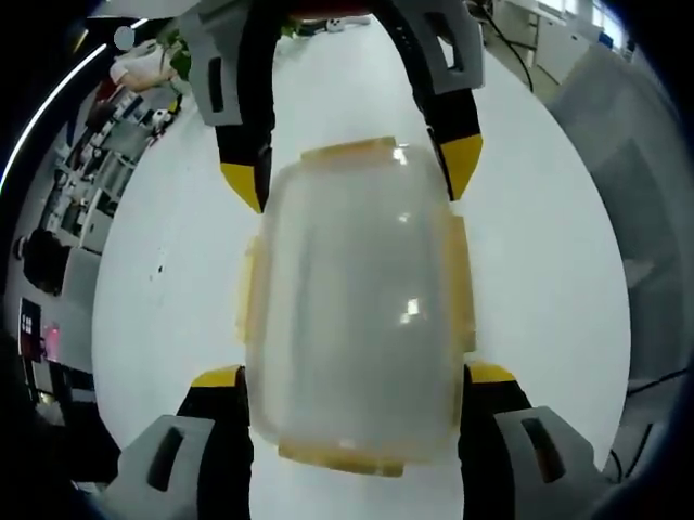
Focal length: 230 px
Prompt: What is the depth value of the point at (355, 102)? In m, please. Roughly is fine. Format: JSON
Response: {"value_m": 0.26}

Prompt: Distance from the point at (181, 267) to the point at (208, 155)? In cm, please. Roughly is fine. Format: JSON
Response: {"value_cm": 21}

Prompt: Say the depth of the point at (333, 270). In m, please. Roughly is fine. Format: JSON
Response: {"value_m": 0.17}

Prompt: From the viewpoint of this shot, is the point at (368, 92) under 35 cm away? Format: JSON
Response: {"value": true}

